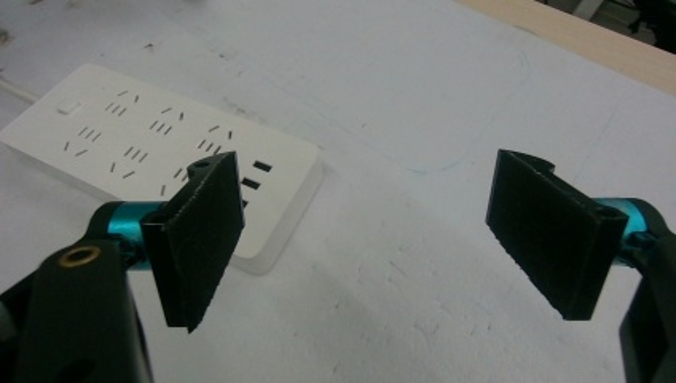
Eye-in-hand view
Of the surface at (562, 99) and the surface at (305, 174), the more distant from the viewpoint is the surface at (562, 99).
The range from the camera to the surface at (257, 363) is 18.8 centimetres.
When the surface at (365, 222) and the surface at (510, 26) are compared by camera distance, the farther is the surface at (510, 26).
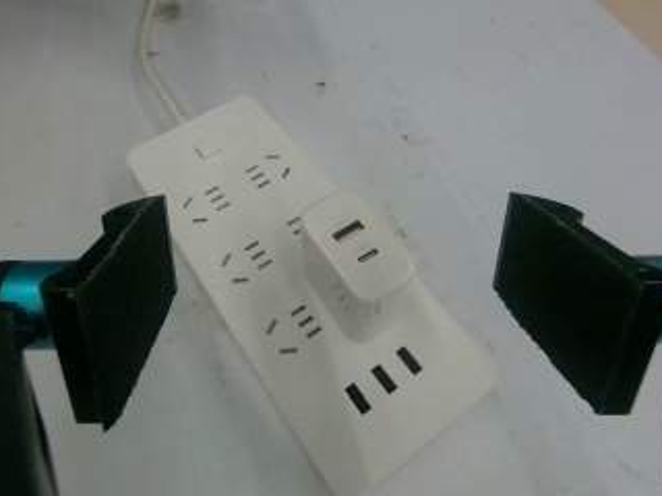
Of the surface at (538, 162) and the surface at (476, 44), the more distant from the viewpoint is the surface at (476, 44).
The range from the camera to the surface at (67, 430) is 20.3 centimetres.
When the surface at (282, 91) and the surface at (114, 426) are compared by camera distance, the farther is the surface at (282, 91).
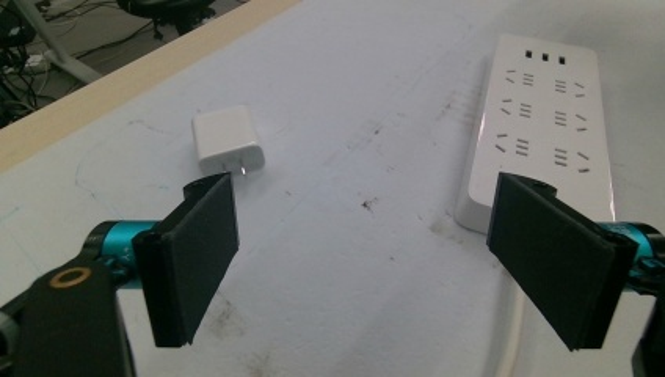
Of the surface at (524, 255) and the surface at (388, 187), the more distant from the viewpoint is the surface at (388, 187).
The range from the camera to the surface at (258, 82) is 33.7 centimetres.
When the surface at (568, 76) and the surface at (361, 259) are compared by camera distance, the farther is the surface at (568, 76).
